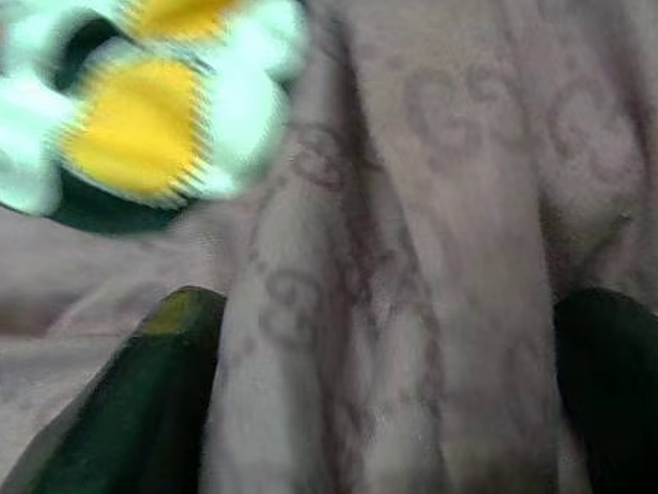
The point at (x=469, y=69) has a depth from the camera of 3.2in.
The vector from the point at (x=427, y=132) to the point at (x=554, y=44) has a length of 1.5in.
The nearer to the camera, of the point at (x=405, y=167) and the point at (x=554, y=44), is the point at (x=405, y=167).
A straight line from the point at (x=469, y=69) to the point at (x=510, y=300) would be 1.3in long.
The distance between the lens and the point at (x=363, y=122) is 3.5in.
